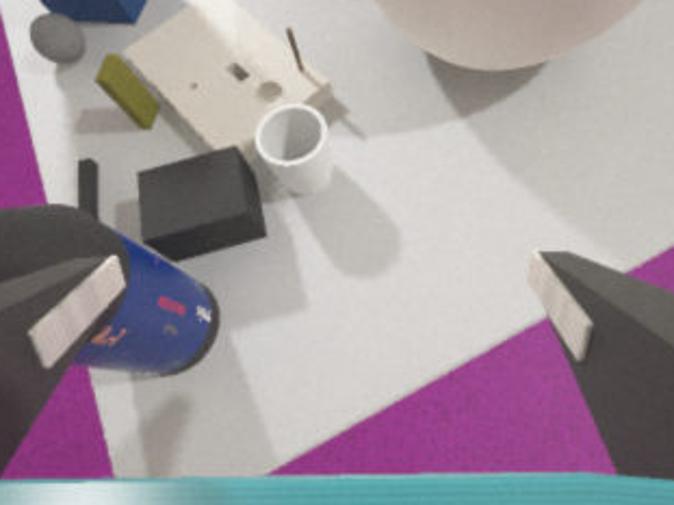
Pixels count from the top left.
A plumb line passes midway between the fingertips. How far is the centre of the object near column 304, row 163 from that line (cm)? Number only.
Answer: 14.3
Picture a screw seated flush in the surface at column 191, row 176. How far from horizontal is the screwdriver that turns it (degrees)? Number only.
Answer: 90
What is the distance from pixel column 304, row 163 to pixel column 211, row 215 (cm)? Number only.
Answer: 6.7
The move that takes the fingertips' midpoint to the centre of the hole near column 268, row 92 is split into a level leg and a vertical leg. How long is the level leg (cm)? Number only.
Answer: 21.2
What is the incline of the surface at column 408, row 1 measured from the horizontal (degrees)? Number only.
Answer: 81
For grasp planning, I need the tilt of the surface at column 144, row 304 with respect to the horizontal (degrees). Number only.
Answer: 90
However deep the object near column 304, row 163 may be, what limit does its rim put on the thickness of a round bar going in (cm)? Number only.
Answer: 4.1
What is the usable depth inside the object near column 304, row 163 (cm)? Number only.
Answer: 4.7
